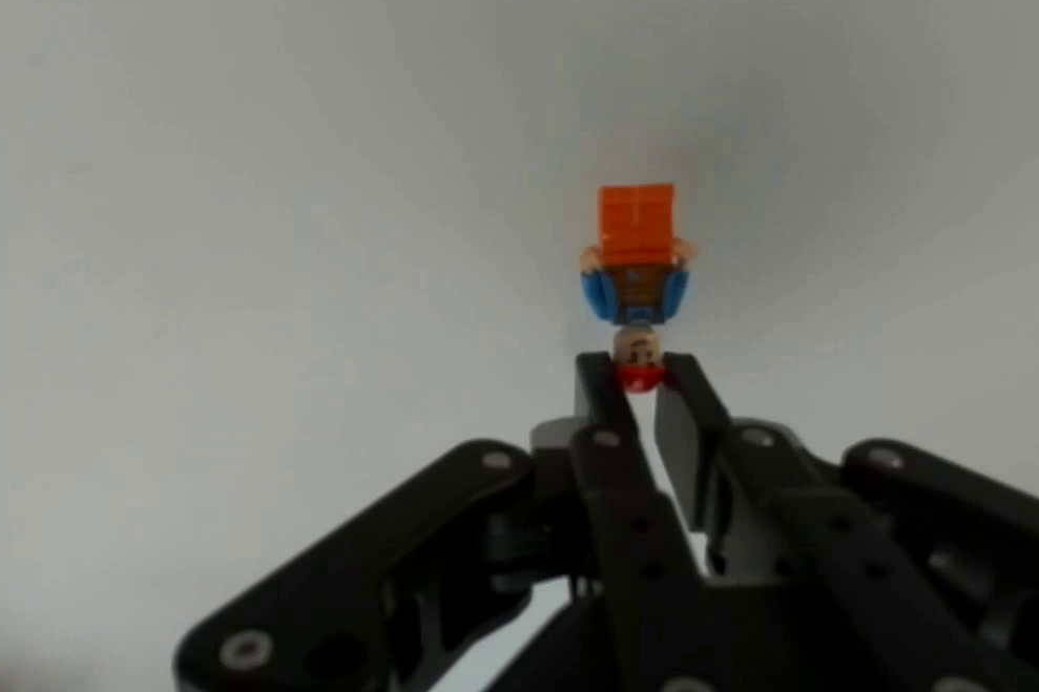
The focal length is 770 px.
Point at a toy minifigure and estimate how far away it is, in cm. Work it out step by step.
Location: (639, 288)
Edges: (581, 269), (682, 296)
Size in pixels = sqrt((682 - 581)^2 + (296 - 269)^2) = 105 px
True size: about 2.2 cm
Depth = focal length * true size / size in pixels = 770 * 2.2 / 105 = 16.1 cm
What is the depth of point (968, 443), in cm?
19.3
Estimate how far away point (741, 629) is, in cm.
8.5
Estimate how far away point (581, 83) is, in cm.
17.7
